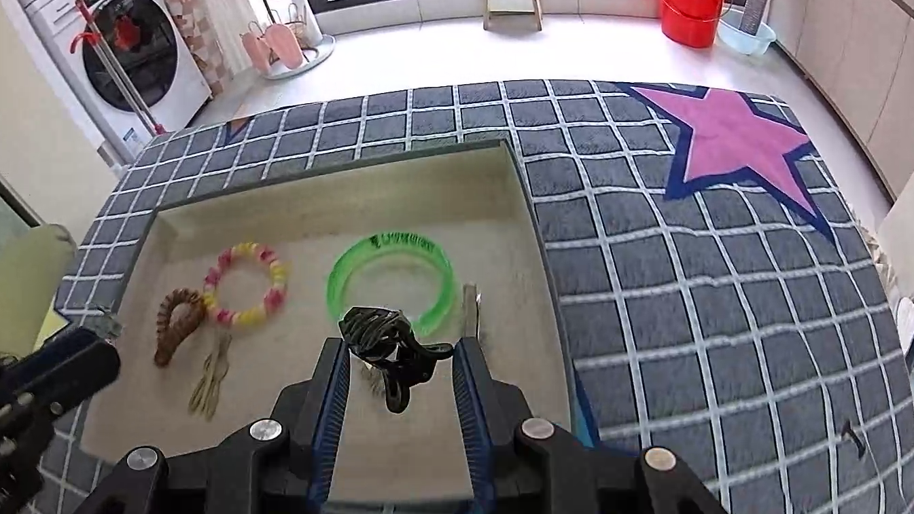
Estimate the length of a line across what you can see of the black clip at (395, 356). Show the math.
Real size: about 3.6 cm
Edge pixels: (345, 312), (425, 382)
Size in pixels = sqrt((425 - 345)^2 + (382 - 312)^2) = 106 px
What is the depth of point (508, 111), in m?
0.34
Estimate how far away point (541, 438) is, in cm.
7.0
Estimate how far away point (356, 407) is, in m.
0.21
